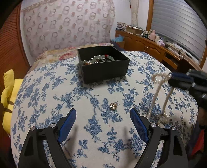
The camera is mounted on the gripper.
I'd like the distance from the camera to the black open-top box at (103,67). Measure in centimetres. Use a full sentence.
Seen from the camera, the black open-top box at (103,67) lies at a depth of 18.5 centimetres.
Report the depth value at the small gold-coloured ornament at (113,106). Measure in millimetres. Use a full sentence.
The small gold-coloured ornament at (113,106) has a depth from the camera of 161 millimetres.
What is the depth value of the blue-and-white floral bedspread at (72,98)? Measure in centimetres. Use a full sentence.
In this image, the depth of the blue-and-white floral bedspread at (72,98) is roughly 17.3 centimetres.
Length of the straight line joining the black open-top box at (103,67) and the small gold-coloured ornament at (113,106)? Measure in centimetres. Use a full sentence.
The actual distance between the black open-top box at (103,67) and the small gold-coloured ornament at (113,106) is close to 9.3 centimetres.
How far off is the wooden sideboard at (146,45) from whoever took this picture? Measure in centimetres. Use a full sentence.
The z-distance from the camera to the wooden sideboard at (146,45) is 118.5 centimetres.
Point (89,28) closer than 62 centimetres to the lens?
no
